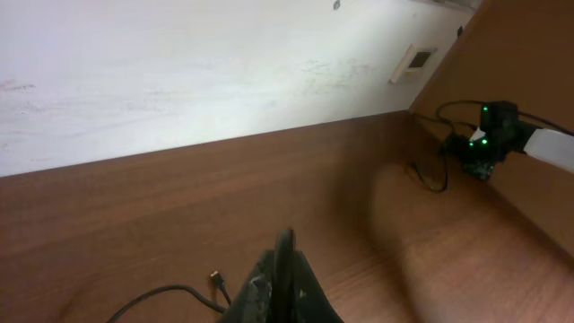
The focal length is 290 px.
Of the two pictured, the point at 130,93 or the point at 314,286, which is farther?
the point at 130,93

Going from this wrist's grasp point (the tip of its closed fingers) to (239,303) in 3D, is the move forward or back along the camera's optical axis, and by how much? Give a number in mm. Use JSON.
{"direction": "back", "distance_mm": 34}

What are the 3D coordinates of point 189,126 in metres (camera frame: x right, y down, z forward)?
(-0.206, -0.076, 0.613)

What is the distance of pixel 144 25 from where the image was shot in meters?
0.427

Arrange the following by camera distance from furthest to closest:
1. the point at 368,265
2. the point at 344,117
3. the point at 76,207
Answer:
the point at 344,117 > the point at 368,265 > the point at 76,207

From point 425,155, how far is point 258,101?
0.586m

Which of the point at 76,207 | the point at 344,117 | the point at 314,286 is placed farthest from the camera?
the point at 344,117

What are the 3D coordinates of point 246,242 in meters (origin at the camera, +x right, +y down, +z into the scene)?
(-0.076, 0.148, 0.534)

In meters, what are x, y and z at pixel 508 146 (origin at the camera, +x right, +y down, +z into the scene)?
(0.462, -0.032, 0.601)

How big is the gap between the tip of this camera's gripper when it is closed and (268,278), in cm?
2.4

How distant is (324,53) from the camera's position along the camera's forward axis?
665 millimetres

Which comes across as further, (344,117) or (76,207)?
(344,117)

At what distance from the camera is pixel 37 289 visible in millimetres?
393

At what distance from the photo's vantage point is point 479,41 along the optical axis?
0.893m

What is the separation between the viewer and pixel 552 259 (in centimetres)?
76.7

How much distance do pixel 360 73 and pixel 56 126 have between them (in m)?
0.682

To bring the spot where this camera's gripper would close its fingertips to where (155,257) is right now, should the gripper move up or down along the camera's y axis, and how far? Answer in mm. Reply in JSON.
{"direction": "down", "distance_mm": 121}

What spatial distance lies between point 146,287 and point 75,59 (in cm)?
34.8

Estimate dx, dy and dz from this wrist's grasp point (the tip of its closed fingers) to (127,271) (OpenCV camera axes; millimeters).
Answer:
(-243, 133, 346)

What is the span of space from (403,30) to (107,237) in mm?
808

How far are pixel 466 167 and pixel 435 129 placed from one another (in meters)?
0.342

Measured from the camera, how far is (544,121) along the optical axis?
793 millimetres

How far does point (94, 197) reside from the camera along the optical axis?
0.505 meters

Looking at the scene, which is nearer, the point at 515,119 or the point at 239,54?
the point at 239,54

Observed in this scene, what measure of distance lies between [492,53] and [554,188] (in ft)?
1.401

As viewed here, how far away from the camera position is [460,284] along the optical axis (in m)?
0.615

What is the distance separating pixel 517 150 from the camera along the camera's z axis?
0.580 m
